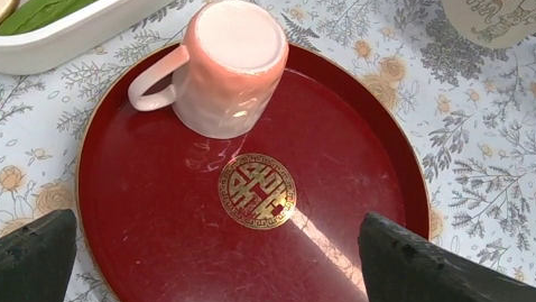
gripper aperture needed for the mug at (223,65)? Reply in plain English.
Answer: Something like 115mm.
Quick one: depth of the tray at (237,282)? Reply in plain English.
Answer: The tray at (237,282) sits about 380mm away.
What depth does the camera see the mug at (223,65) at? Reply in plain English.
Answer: Depth: 355mm.
